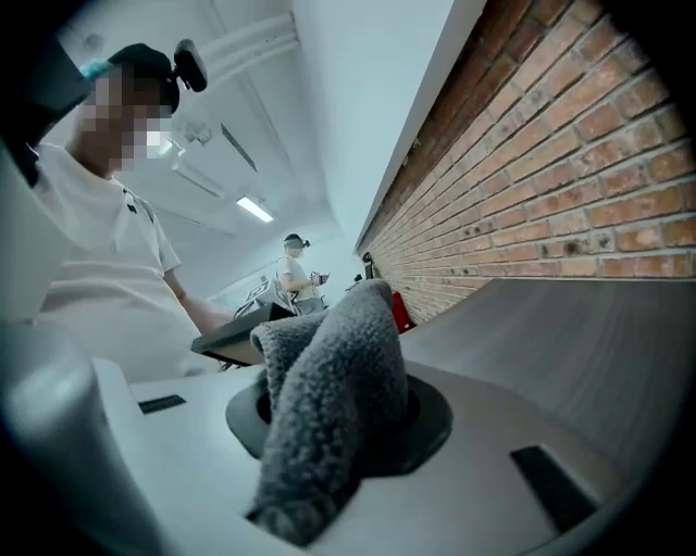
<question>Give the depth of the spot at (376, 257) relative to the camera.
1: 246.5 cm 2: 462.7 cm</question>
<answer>1</answer>
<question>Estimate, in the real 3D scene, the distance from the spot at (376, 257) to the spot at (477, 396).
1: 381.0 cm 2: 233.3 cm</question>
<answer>2</answer>
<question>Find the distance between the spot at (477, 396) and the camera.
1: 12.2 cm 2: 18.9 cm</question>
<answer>2</answer>
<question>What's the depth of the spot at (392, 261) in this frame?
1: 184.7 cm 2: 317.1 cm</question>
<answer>1</answer>
